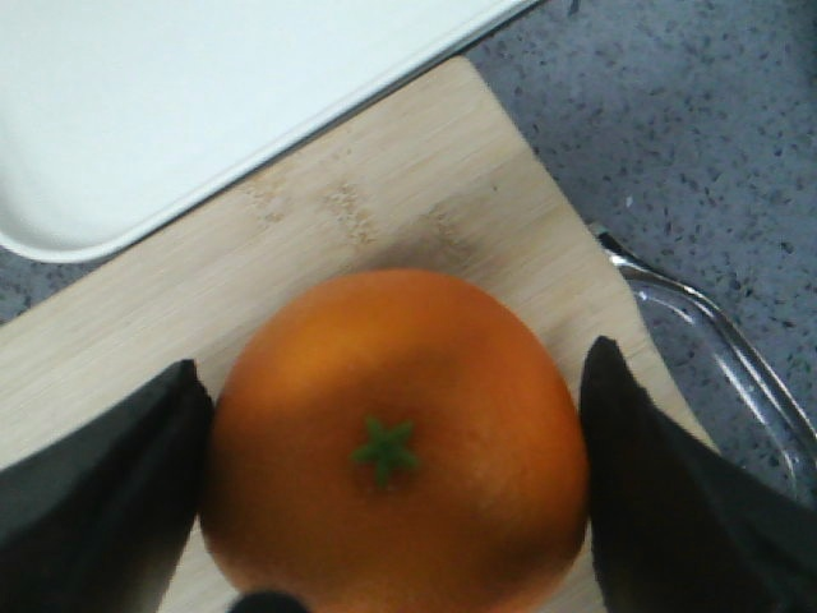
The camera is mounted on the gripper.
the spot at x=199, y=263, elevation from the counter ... 1.6 centimeters
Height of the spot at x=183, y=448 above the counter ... 7.3 centimeters
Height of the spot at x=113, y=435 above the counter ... 9.0 centimeters
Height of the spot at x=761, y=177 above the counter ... 0.0 centimeters
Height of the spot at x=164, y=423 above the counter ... 7.9 centimeters
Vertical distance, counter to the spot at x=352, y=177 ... 1.6 centimeters
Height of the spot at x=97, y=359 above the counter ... 1.6 centimeters
